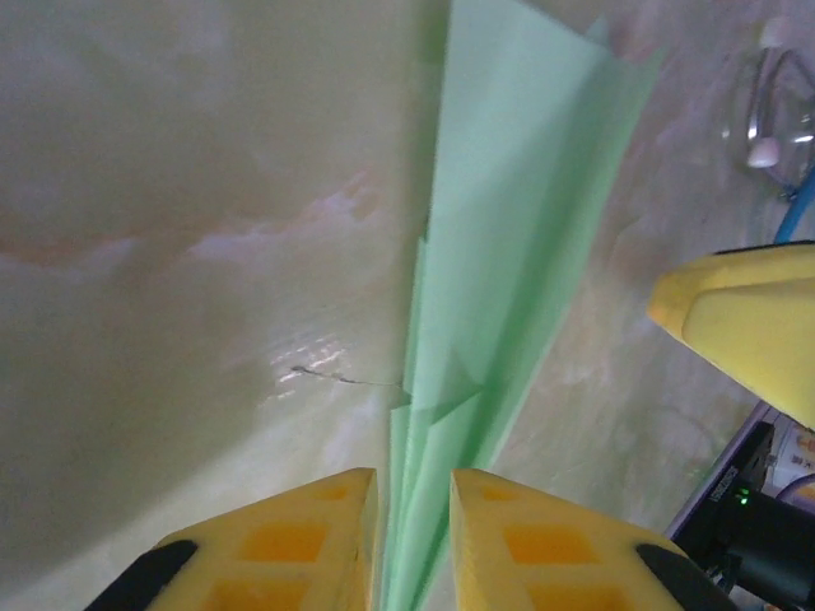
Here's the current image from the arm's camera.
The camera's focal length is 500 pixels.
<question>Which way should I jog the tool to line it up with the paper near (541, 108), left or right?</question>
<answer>Right.</answer>
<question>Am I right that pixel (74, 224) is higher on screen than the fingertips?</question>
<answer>Yes.</answer>
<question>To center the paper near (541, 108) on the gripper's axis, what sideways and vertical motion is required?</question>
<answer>36 millimeters to the right, then 52 millimeters up.</answer>
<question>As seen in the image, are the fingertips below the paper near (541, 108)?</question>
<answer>Yes.</answer>
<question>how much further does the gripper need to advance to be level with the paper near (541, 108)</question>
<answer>84 millimeters.</answer>
